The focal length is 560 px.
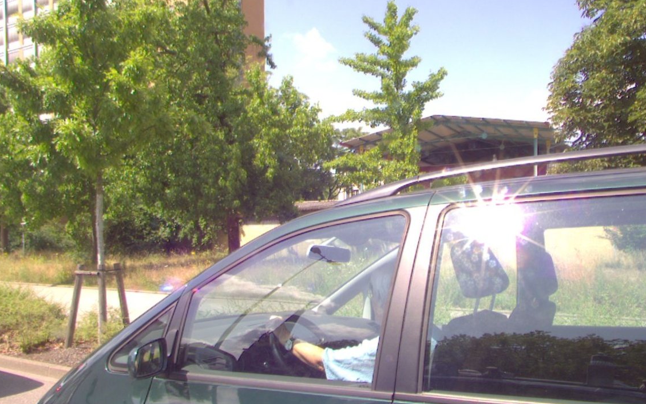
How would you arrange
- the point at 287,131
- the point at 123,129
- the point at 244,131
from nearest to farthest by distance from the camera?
the point at 123,129
the point at 287,131
the point at 244,131

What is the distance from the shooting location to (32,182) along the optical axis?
708 inches

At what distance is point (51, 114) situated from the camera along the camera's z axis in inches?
304

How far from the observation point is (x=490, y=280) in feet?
5.27

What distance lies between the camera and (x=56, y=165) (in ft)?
25.5

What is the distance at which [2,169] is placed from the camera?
60.1 ft

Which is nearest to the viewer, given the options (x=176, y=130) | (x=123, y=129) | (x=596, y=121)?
(x=123, y=129)

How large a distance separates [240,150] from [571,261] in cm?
1859

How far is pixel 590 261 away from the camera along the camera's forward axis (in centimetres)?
132

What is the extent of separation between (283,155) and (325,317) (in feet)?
64.2

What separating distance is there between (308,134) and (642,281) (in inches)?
654

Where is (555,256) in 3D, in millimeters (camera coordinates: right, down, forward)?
(604, 135, 1427)

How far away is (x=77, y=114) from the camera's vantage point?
7.91 meters

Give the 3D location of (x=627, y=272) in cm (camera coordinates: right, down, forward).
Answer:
(75, 17, 135)

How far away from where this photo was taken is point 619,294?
144 centimetres

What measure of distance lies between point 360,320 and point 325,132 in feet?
48.7

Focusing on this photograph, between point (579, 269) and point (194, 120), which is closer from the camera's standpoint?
point (579, 269)

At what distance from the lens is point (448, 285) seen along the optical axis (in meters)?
1.66

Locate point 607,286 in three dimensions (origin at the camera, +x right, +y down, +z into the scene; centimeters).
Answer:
(72, 20, 137)

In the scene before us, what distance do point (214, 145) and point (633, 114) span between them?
12.6 meters

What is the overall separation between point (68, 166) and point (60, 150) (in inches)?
9.0

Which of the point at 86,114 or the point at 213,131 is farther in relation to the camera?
the point at 213,131

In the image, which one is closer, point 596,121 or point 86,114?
point 86,114
